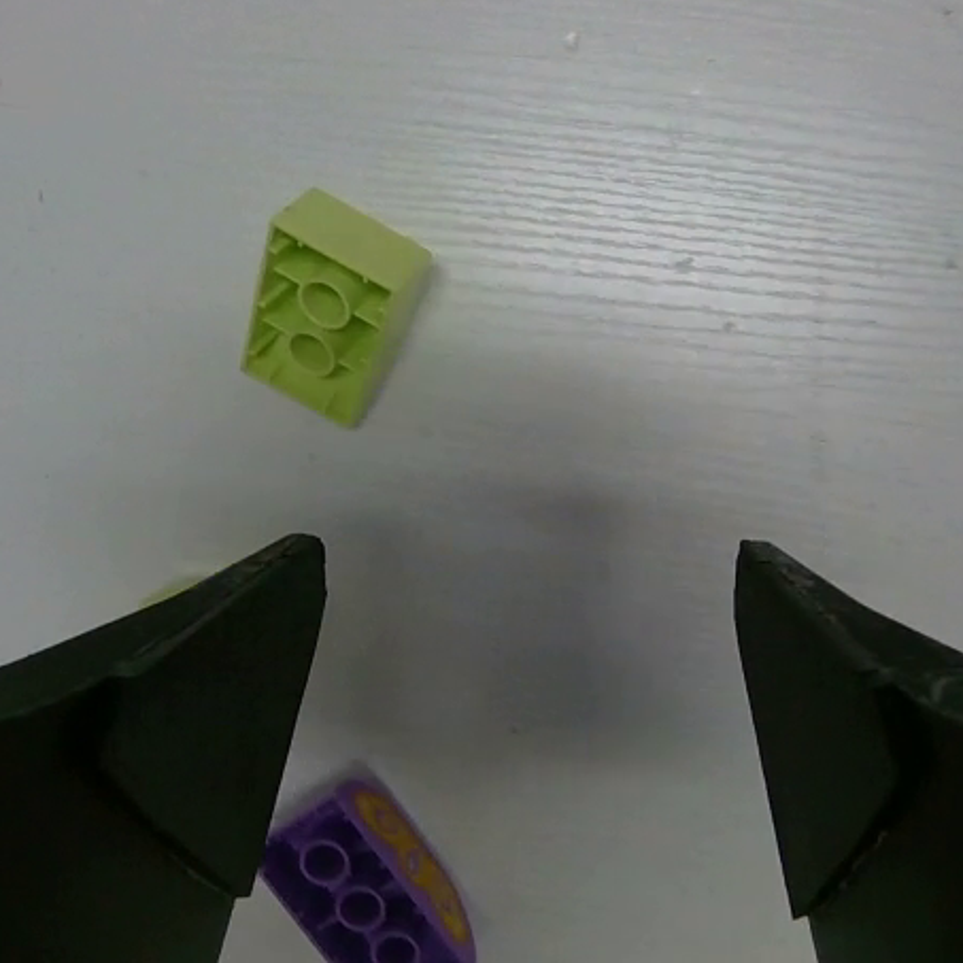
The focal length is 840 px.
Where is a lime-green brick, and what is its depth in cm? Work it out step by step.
Position in the image: (343, 281)
Endpoints: (283, 389), (369, 218)
Apparent size = sqrt((369 - 283)^2 + (389 - 218)^2) = 191 px
Physical size: about 4.6 cm
Distance from the camera = focal length * physical size / apparent size = 840 * 4.6 / 191 = 20.2 cm
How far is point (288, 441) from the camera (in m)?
0.222
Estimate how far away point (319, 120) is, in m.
0.209
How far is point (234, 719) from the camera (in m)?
0.110
